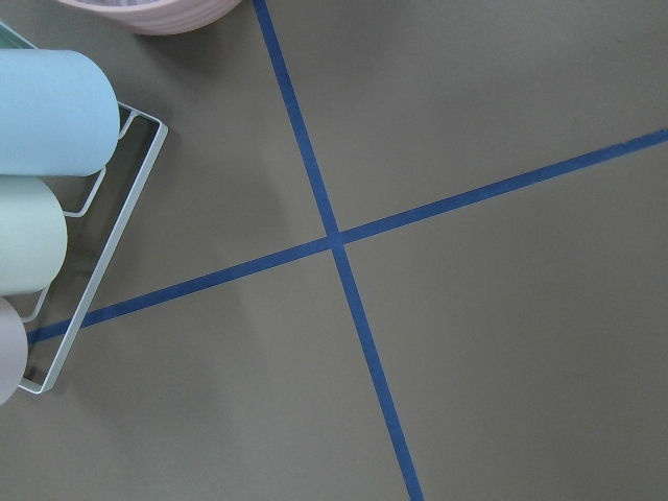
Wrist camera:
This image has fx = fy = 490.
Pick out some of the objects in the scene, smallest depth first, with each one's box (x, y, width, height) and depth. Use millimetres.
light blue cup: [0, 49, 119, 127], 266 mm
light blue cup: [0, 175, 67, 120], 274 mm

